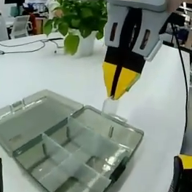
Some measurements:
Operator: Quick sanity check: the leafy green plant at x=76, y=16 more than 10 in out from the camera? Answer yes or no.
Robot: yes
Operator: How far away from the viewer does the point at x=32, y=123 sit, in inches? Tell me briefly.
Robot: It's 9.7 in away.
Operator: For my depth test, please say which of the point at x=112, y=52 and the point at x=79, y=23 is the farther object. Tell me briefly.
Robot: The point at x=79, y=23 sits farther back.
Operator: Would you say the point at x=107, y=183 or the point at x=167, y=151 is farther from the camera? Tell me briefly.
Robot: Probably the point at x=167, y=151.
